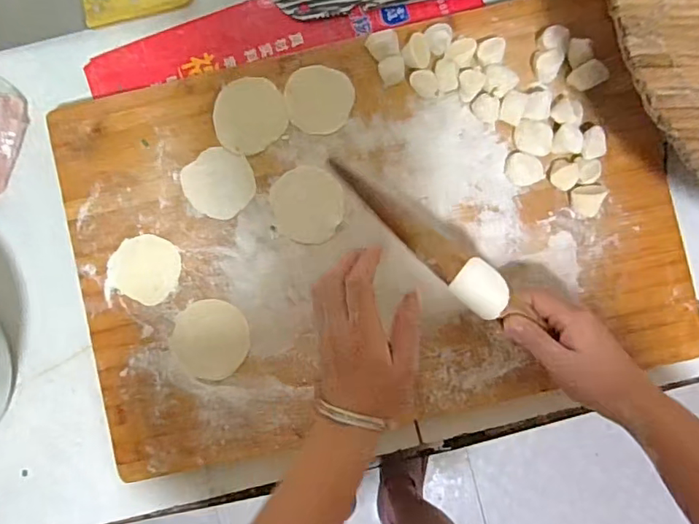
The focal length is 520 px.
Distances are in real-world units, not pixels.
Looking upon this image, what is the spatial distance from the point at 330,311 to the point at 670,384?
368 millimetres

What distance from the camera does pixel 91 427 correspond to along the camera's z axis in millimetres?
523

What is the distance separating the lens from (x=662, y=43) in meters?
0.365

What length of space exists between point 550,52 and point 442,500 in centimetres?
104.4

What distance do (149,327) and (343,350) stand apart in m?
0.224

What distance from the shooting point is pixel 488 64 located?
1.613 feet

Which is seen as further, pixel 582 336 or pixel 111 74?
pixel 111 74

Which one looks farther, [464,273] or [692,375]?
[692,375]

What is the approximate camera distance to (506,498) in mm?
1211

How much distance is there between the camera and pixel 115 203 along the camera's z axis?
1.666ft

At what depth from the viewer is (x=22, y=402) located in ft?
1.722

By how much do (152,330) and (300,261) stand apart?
0.159 metres

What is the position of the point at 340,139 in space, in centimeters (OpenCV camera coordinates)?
(-0.9, -11.9, 50.8)

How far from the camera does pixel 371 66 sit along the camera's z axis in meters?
0.506

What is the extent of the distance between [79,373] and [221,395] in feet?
0.504

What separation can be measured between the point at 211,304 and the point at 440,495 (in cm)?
93.7

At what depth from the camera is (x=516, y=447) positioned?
120.4 cm

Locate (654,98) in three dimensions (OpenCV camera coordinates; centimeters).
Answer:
(20.9, -11.2, 36.6)

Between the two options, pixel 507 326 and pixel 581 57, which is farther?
pixel 581 57

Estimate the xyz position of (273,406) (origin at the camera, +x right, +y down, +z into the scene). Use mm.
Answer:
(-73, 140, 499)

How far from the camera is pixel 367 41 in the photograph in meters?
0.502
